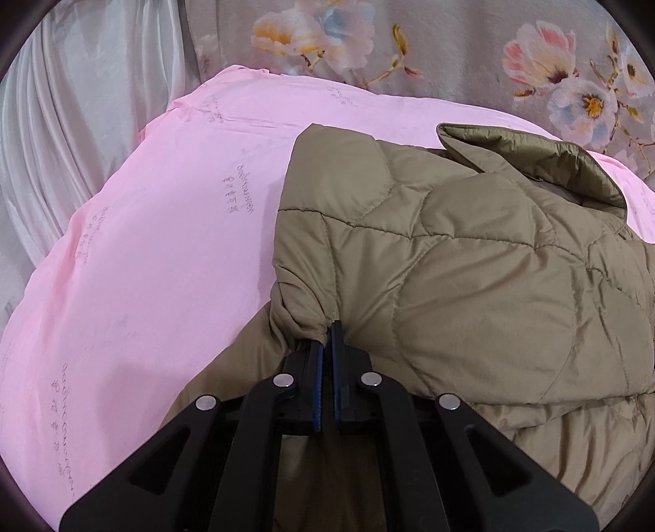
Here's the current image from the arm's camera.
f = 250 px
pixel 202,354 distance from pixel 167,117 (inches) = 16.8
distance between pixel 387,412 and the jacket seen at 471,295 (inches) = 3.0
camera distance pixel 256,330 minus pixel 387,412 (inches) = 2.5
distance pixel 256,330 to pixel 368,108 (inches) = 15.4
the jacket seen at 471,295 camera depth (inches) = 4.3
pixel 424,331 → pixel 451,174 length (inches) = 4.7
